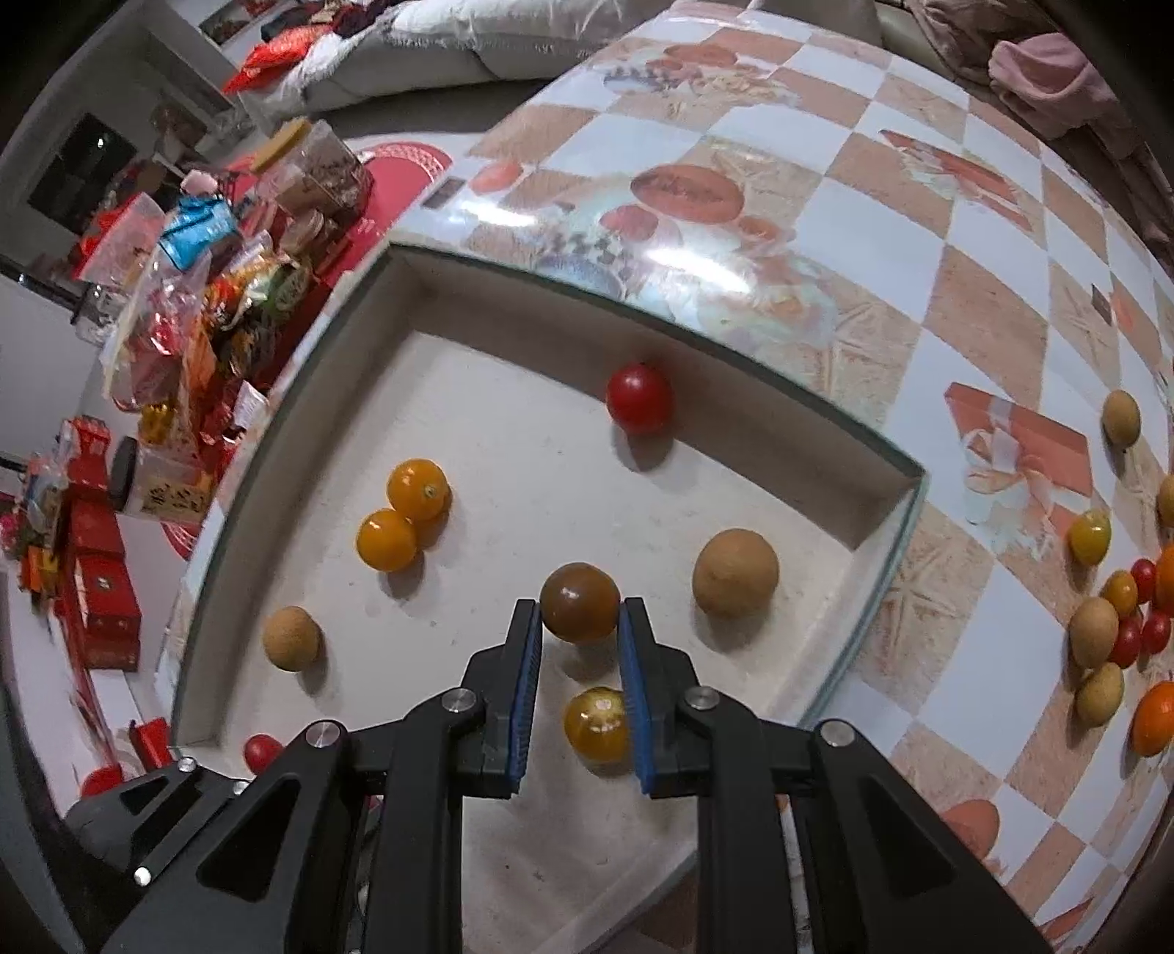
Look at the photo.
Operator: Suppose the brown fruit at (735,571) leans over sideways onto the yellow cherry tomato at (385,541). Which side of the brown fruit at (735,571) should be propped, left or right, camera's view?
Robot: left
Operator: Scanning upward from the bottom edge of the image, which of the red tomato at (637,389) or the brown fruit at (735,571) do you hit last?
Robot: the red tomato
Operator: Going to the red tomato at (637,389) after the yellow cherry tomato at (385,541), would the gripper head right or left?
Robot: right
